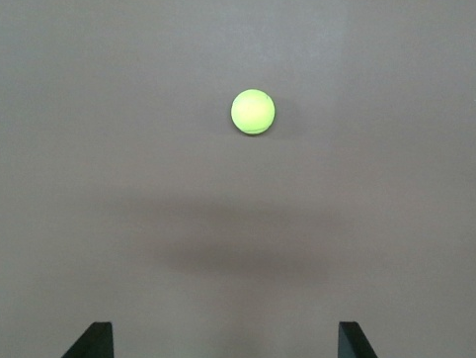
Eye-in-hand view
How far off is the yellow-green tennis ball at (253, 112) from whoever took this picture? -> Estimated at 0.564m.
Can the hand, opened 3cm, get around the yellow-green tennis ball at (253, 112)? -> no
